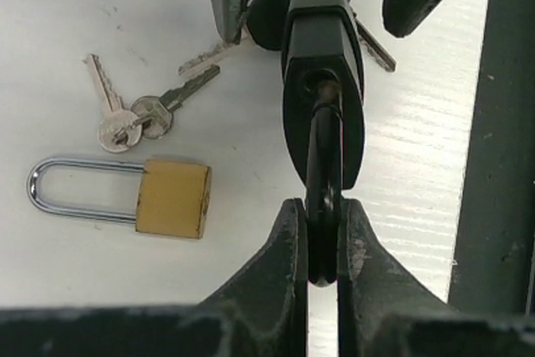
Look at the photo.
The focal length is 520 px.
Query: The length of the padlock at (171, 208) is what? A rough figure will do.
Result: 8 cm.
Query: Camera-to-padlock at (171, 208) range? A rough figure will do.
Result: 20 cm.
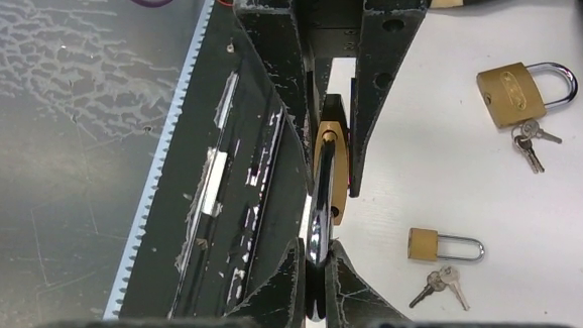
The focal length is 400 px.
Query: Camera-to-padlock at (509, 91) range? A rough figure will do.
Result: 41 cm.
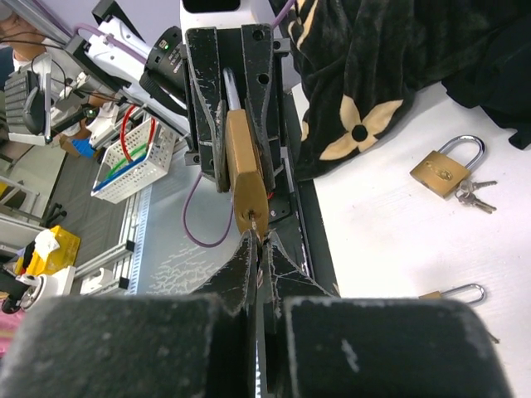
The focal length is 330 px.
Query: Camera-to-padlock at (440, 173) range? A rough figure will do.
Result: 47 cm.
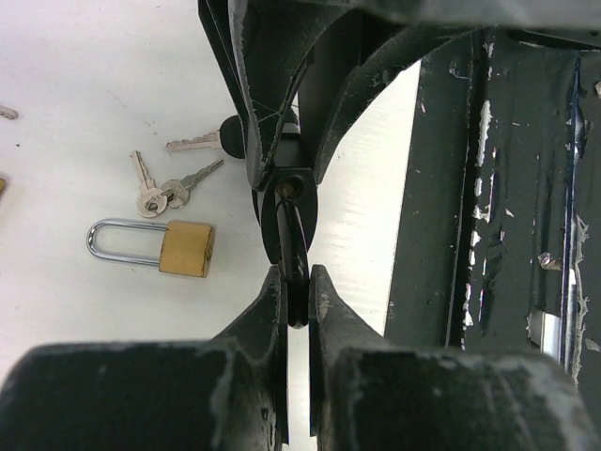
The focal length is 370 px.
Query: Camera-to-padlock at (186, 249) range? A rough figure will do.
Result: 21 cm.
